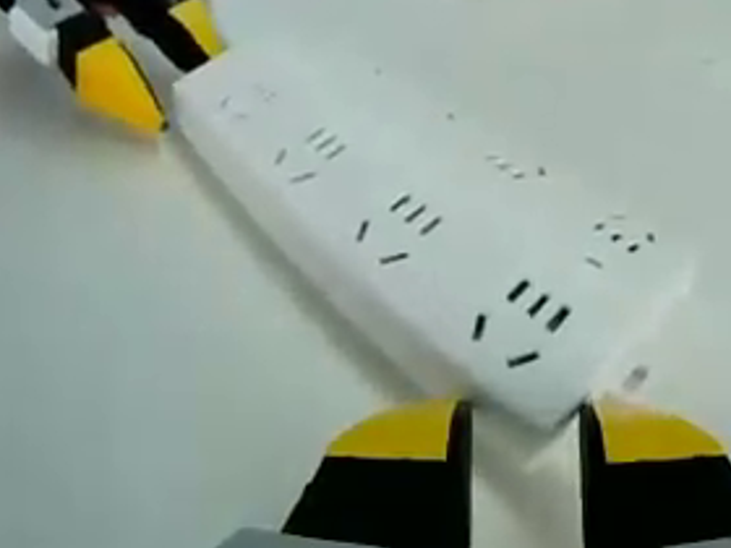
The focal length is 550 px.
Question: What is the distance between the power strip near [426, 236] and the spot at pixel [612, 377], measured point to point? Give it in centimeters. A rough figure will do.
Answer: 6 cm

Question: how far is it the spot at pixel [124, 76] to the spot at pixel [617, 223]
Give it in centimeters. A rough figure will do.
Answer: 20 cm

Question: Find the distance between the spot at pixel [617, 223] and the camera. Give it in centimeters. A rough figure will do.
Answer: 16 cm

Question: camera to the power strip near [426, 236] longer than camera to the spot at pixel [612, 377]?
Answer: Yep

Question: How far from the camera would you say the spot at pixel [171, 319] is? Give it in centimeters. A rough figure will do.
Answer: 17 cm

Question: what depth is the spot at pixel [727, 129] at
Give it in centimeters. A rough figure will do.
Answer: 26 cm

